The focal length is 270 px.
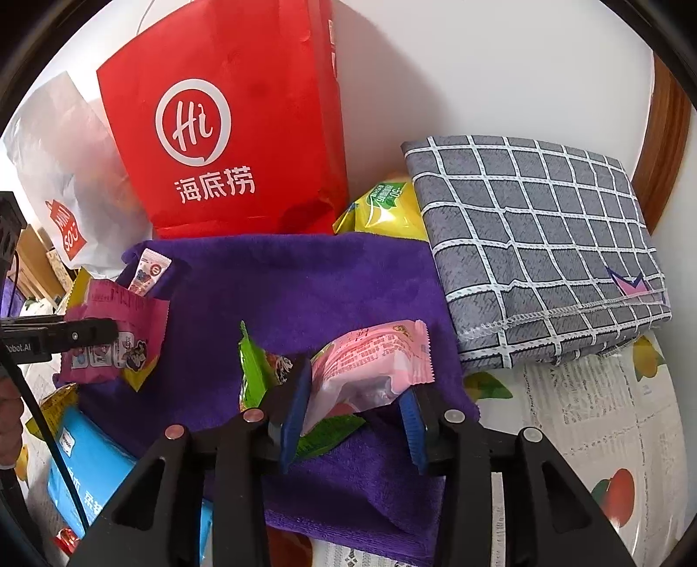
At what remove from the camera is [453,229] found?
18.9 centimetres

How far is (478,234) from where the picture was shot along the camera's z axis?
188mm

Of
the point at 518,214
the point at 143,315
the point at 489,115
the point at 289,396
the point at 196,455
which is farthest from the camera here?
the point at 489,115

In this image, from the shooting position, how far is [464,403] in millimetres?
123

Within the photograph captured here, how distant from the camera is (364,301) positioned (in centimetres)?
20.5

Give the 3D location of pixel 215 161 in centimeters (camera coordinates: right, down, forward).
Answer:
(-11.9, -11.6, 18.8)

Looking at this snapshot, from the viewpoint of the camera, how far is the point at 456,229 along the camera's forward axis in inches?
7.44

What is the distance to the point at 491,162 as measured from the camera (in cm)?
21.8

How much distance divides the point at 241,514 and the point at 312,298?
183mm

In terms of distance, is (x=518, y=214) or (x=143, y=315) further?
(x=518, y=214)

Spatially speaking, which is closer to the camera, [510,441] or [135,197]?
[510,441]

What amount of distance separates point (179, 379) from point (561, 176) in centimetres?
41.8

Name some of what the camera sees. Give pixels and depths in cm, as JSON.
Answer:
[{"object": "purple towel", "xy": [305, 284], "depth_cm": 22.5}]

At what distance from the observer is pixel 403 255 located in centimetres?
20.6

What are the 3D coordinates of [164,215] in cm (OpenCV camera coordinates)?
(-21.1, -9.0, 23.5)

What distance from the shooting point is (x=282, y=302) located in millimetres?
217

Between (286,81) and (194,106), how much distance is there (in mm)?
81

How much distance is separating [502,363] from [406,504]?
0.101 m
